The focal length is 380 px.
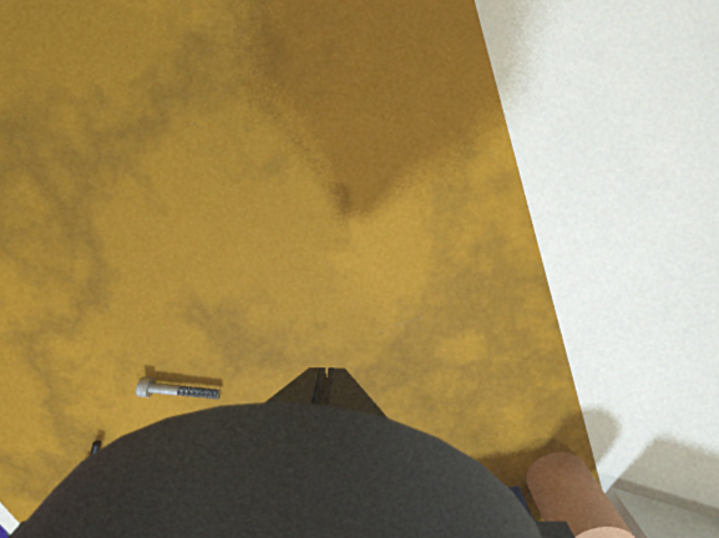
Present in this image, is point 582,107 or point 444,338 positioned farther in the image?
point 444,338

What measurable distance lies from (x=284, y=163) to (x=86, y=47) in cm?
8.3

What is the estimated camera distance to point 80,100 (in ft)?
0.500

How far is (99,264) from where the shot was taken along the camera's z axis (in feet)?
0.569

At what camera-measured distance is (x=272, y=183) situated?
0.527 ft

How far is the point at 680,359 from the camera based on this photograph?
18.2cm

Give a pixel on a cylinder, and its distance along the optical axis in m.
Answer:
[583,511], 0.169 m

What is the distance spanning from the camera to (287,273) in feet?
0.566

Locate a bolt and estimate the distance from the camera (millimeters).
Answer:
[155, 386], 185 millimeters

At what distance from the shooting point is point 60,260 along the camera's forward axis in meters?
0.173

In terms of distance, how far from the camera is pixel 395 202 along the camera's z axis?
0.531 feet

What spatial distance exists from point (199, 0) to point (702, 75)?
0.620 ft

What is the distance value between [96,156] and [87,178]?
0.011 m

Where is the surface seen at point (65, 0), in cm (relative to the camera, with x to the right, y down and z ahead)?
(-10.7, -9.7, 14.2)

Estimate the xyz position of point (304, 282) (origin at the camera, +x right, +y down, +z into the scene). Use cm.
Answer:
(-2.4, 0.6, 17.4)

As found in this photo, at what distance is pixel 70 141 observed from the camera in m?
0.157

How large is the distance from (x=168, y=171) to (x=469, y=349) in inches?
6.07
